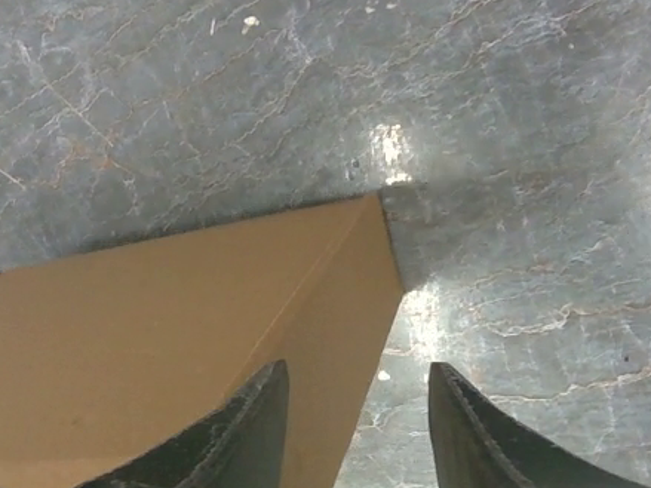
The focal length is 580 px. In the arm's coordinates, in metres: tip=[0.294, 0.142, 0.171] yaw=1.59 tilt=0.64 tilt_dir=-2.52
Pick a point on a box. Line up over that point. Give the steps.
Box: at (63, 365)
Going straight down, the gripper lands at: (484, 230)
Offset right in the picture ≈ -0.122 m
Offset up in the picture ≈ -0.026 m
Picture right, in the arm's axes = (cos(yaw), sin(yaw)) = (cos(1.59), sin(1.59)) = (-0.019, 1.000)
Picture up, in the arm's axes = (-sin(yaw), cos(yaw)) = (-1.000, -0.019)
Move = offset right * picture right + offset up * picture up = -0.122 * (-0.019, 1.000) + (-0.026) * (-1.000, -0.019) = (0.028, -0.122) m
New position = tip + move = (0.294, 0.142) + (0.028, -0.122) = (0.322, 0.020) m
Length of the move = sqrt(0.028^2 + (-0.122)^2) = 0.125 m
Already lined up (within 0.02 m)? 0.125 >= 0.02, so no
